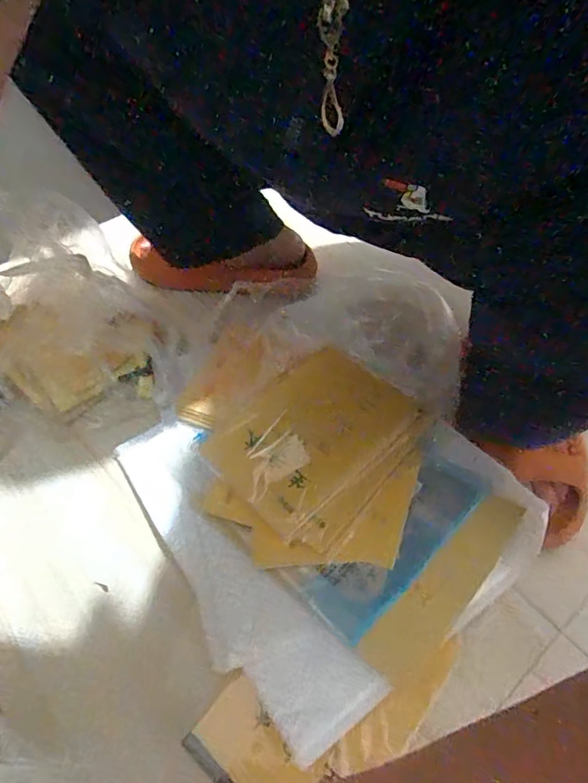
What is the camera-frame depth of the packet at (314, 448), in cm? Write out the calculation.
Edges: (371, 372), (255, 511)
True size parallel to the image plane ≈ 18.5 cm
Size in pixels = √((371 - 255)² + (511 - 372)²) = 181 px
Focal length ≈ 510 px
Depth = focal length × true size / size in pixels = 510 × 18.5 / 181 = 52.1 cm
